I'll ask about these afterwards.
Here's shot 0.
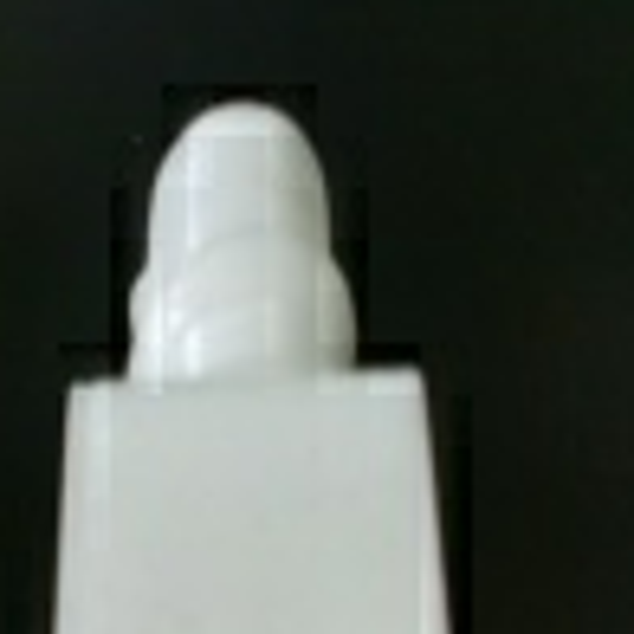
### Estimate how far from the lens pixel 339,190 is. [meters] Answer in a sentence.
It's 0.142m away.

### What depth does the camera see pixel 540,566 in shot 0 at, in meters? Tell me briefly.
Depth: 0.120m.

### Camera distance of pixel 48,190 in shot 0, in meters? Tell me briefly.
Close to 0.141m.

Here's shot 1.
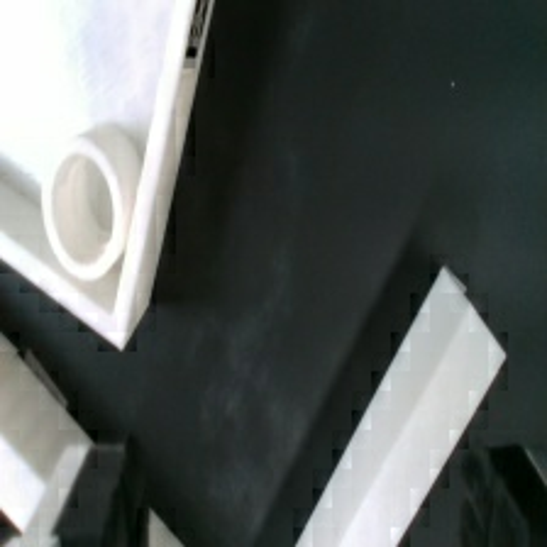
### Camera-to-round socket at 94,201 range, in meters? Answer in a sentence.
Its depth is about 0.179m.

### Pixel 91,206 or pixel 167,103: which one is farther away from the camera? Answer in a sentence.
I think pixel 91,206.

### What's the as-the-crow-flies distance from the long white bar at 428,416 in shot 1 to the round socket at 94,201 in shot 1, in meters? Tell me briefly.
0.158m

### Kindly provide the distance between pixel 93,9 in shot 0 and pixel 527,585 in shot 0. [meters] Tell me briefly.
Straight line: 0.081m.

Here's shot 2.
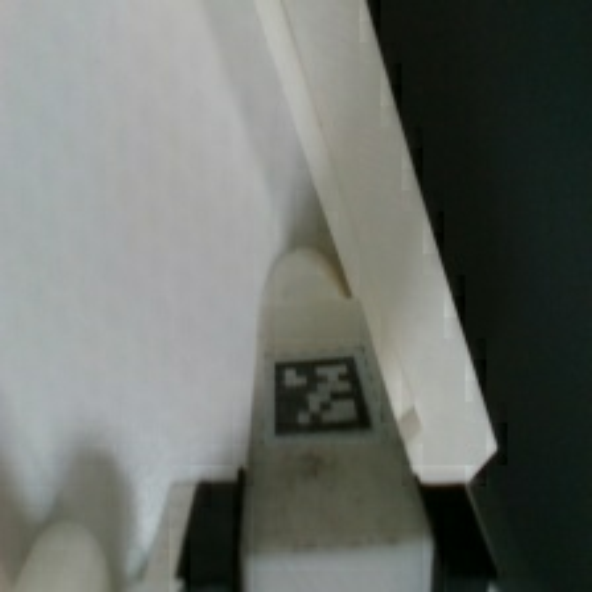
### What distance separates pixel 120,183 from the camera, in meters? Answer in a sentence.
It's roughly 0.148m from the lens.

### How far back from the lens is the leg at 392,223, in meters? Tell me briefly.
About 0.128m from the camera.

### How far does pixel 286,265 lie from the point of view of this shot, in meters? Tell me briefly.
Roughly 0.150m.

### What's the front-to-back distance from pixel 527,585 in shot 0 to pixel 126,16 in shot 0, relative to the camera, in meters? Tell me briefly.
Something like 0.036m.

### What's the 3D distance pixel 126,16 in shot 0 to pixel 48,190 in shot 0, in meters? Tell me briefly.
About 0.023m.

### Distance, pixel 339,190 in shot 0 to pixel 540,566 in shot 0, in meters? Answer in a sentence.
My estimate is 0.040m.

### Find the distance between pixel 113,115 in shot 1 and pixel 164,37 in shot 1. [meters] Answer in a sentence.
It's about 0.031m.

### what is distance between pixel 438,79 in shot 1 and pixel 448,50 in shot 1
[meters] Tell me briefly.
roughly 0.008m

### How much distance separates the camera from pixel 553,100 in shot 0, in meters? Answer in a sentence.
The depth is 0.150m.

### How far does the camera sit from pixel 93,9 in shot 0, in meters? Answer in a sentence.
Its depth is about 0.156m.

